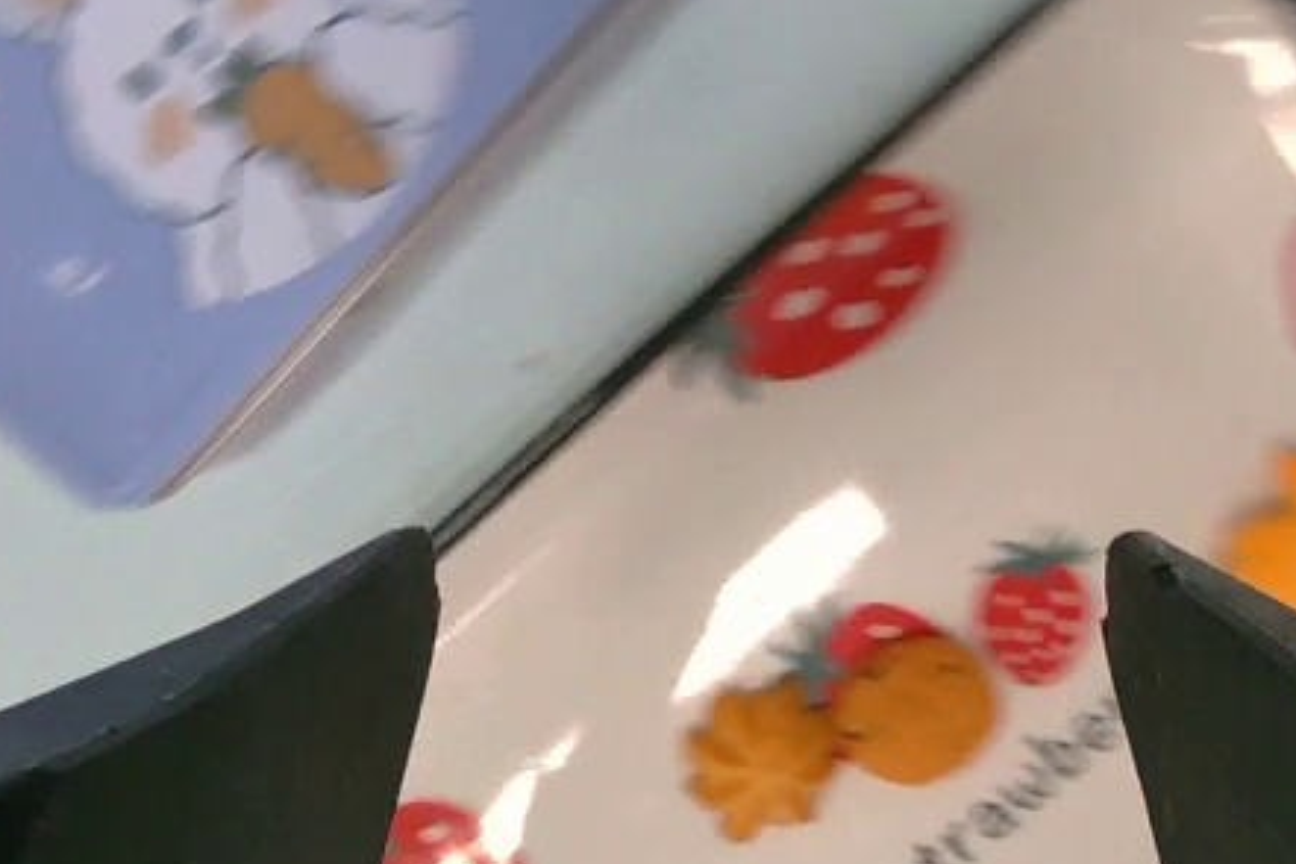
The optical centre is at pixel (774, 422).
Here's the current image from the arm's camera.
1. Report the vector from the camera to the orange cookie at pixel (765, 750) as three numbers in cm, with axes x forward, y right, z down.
(30.7, -0.2, 8.8)
